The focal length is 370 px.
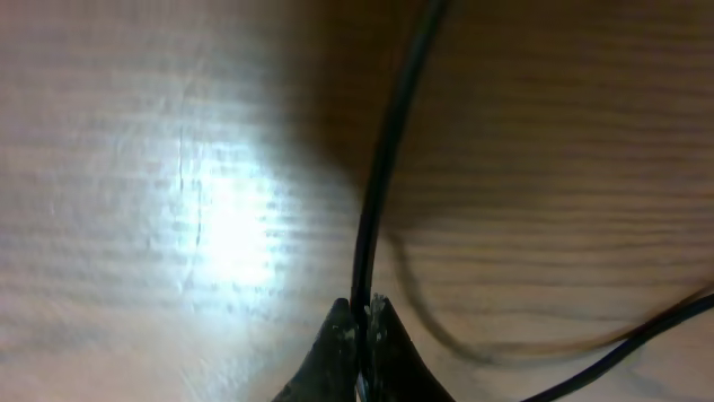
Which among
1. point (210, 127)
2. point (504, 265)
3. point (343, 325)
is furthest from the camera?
point (504, 265)

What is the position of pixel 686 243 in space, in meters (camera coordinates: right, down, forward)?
(0.116, 0.015, 0.129)

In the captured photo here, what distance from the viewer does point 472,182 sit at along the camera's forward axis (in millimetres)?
111

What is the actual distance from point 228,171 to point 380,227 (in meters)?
0.05

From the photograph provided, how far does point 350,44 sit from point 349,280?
7.5cm

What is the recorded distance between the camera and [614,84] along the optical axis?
0.10 metres

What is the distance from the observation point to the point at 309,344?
0.455ft

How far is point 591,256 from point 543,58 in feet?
0.24

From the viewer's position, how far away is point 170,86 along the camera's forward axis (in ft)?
0.30

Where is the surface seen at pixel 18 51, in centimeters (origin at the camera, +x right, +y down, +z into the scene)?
(-8.0, -3.5, 8.5)

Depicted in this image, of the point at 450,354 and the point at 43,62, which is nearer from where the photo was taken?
the point at 43,62

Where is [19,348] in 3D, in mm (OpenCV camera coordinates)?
(-121, 53, 129)

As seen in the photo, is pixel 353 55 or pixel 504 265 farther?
pixel 504 265

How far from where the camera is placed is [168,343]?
133 mm

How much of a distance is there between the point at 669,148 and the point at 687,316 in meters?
0.08

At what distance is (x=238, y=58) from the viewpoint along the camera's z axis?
0.09 metres

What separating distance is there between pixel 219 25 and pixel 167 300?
0.09 m

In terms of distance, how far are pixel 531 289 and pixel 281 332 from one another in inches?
3.67

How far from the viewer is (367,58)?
0.302ft

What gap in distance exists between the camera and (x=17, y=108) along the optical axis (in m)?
0.09

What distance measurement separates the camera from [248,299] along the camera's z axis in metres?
0.13

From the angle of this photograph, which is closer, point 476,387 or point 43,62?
point 43,62

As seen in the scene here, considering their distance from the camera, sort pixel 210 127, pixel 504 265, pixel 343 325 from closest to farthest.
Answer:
pixel 343 325, pixel 210 127, pixel 504 265
